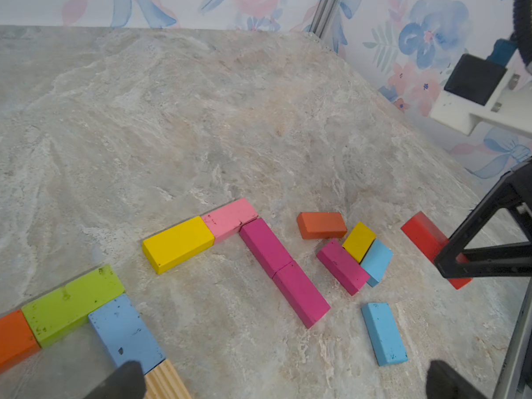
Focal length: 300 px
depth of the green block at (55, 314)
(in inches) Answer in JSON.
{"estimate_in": 8.3}
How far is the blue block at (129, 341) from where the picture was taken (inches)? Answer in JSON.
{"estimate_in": 8.5}
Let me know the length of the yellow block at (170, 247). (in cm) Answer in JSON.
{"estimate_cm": 5.9}
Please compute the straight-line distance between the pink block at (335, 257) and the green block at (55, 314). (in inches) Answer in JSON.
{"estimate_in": 9.8}
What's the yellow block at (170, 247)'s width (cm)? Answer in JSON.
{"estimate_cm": 3.2}
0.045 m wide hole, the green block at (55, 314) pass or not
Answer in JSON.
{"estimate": true}
